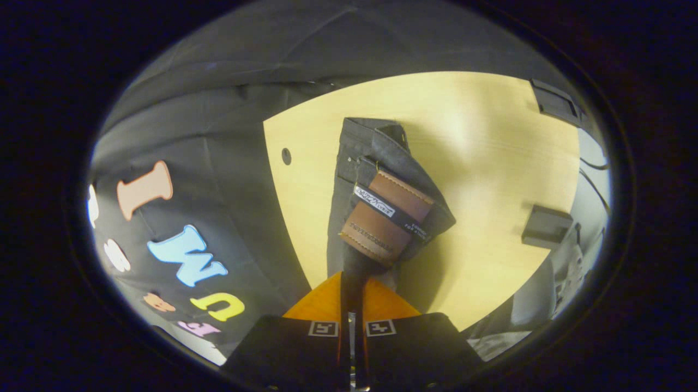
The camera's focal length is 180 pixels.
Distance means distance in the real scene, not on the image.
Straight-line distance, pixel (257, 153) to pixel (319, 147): 401 mm.
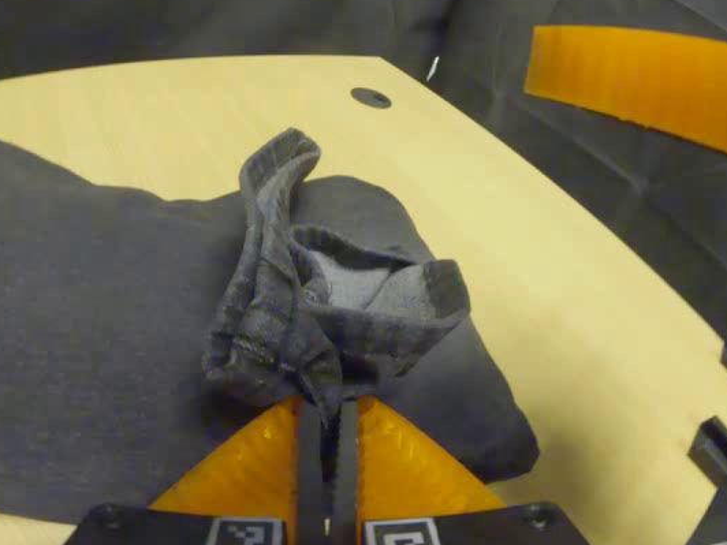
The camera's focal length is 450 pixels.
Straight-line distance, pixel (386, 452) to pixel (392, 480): 15 mm.
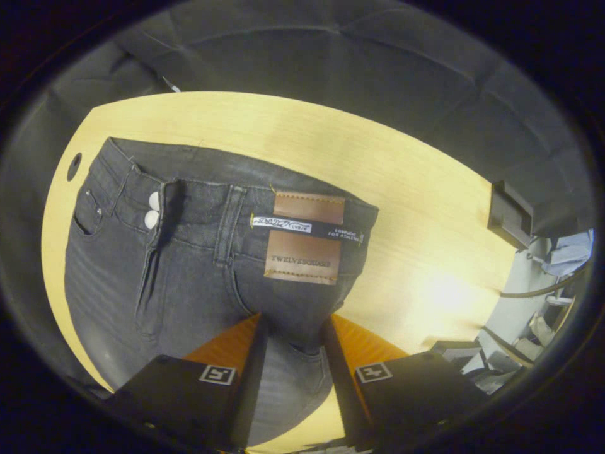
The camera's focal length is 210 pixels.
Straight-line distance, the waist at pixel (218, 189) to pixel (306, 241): 75 mm.
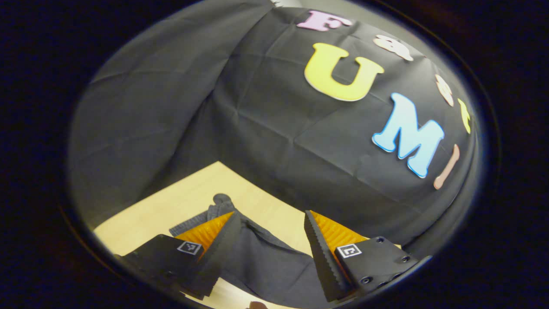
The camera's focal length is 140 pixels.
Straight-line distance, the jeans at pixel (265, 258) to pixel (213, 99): 983 mm.
